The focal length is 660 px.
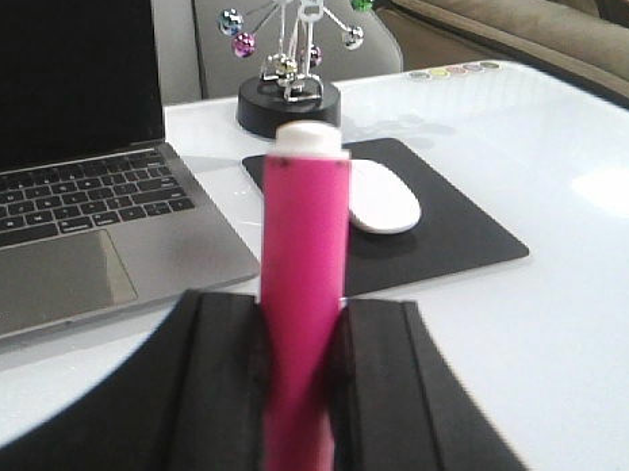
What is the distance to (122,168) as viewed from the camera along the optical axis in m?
0.546

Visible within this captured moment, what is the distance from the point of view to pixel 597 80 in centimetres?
121.0

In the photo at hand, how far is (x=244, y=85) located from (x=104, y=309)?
32.9 cm

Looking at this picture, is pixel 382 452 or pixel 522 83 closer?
pixel 382 452

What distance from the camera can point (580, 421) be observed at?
0.374m

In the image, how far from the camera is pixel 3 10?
49.1 cm

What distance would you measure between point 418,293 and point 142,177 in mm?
241

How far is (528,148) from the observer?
2.173ft

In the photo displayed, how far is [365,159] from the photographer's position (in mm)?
615

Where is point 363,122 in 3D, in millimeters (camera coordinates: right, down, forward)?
(51, -117, 684)

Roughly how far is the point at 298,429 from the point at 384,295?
1.124ft

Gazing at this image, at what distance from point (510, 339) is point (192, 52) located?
0.614 meters

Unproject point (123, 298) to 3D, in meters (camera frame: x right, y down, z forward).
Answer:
(-0.118, 0.039, 0.414)

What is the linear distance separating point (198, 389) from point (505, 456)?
0.039 m

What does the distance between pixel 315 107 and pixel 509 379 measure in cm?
33.4

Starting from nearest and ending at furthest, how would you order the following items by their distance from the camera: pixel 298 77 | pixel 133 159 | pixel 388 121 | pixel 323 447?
pixel 323 447 < pixel 133 159 < pixel 298 77 < pixel 388 121

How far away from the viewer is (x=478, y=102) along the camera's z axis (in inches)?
29.60

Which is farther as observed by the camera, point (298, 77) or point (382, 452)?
point (298, 77)

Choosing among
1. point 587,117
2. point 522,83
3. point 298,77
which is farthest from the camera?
point 522,83

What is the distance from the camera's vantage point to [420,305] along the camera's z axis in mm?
445

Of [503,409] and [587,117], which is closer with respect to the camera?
[503,409]

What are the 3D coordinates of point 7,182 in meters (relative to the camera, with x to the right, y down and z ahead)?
(-0.240, -0.042, 0.516)

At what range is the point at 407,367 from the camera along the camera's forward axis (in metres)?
0.095
